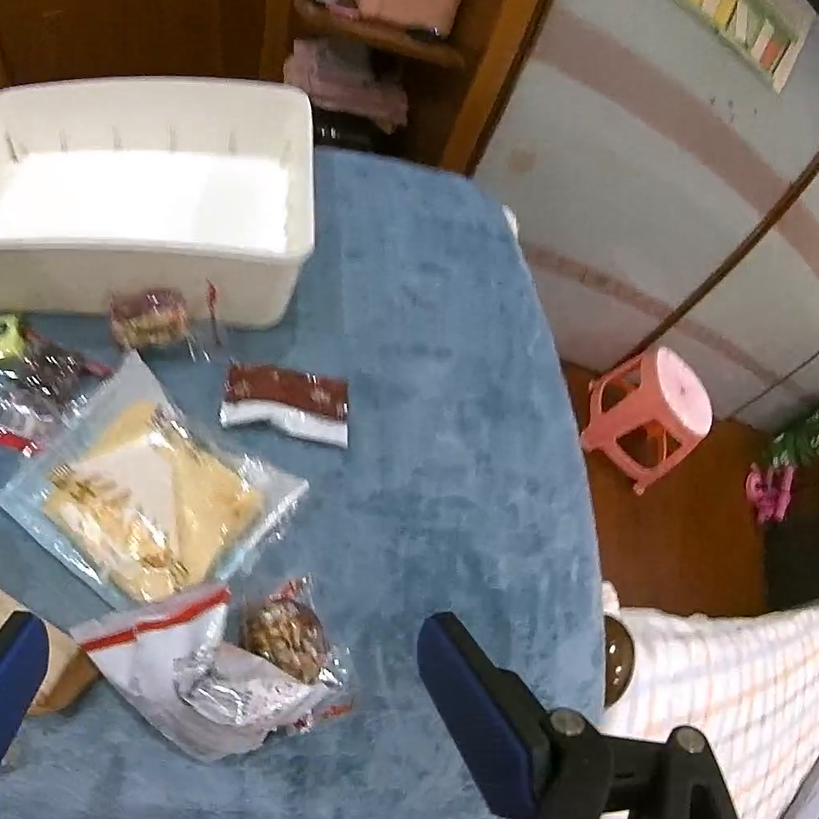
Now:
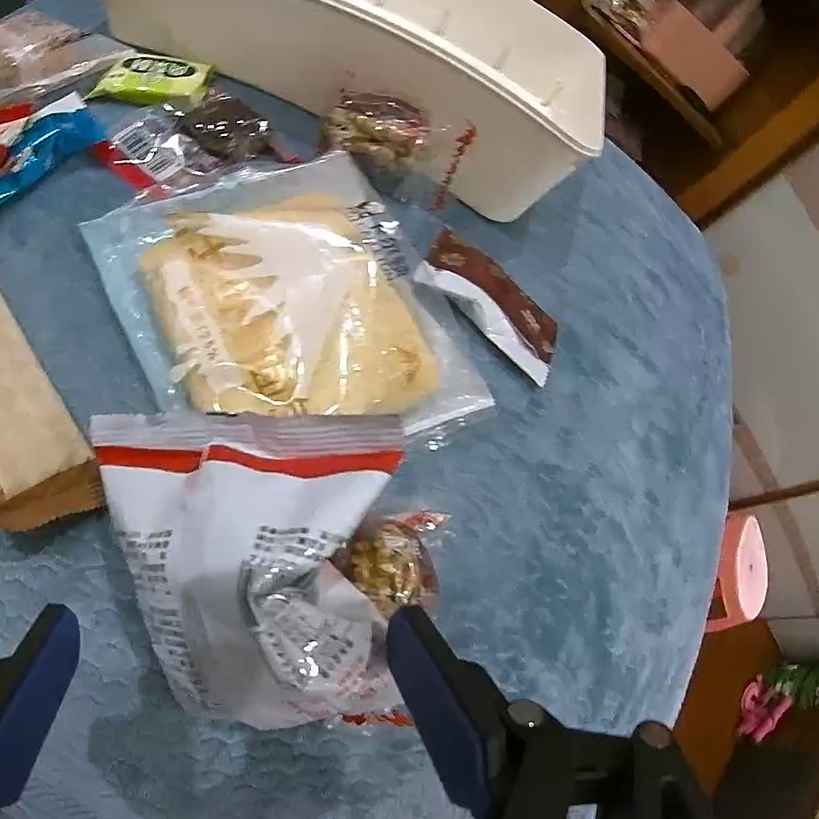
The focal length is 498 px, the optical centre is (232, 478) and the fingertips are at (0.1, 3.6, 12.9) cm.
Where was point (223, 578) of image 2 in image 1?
[168, 691]
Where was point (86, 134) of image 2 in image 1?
out of view
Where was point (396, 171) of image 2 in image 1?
[177, 341]
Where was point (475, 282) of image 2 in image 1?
[266, 398]
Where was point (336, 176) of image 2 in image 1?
[137, 380]
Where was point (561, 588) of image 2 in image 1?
[426, 569]
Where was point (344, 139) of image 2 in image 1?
[130, 341]
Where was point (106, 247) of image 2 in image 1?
[18, 508]
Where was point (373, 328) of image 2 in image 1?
[199, 494]
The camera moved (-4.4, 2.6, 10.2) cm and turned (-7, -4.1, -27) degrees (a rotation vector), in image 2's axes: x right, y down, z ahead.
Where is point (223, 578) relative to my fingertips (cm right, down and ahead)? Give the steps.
Same point in image 1: (168, 691)
Lens distortion: too large to triangulate
Depth by eye ≈ 10.7 cm
Right of the camera = (x - centre x) · depth / focal length = (223 - 232) · 10.7 / 498 = -0.2 cm
Down from the camera = (y - centre y) · depth / focal length = (578 - 478) · 10.7 / 498 = 2.1 cm
Offset = (right, down, depth) - fingertips = (-0.2, 2.1, 10.7) - (0.1, 3.6, 12.9) = (-0.3, -1.5, -2.2) cm
If I closed now, would that point be between the fingertips? no
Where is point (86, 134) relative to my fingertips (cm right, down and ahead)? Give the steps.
Same point in image 1: out of view, so can't triangulate
Depth by eye ≈ 19.2 cm
Right of the camera ≈ -7.1 cm
Down from the camera ≈ -16.7 cm
Offset = (right, down, depth) - fingertips = (-7.1, -16.7, 19.2) - (0.1, 3.6, 12.9) = (-7.2, -20.3, 6.3) cm
If I closed now, would that point be between the fingertips? no
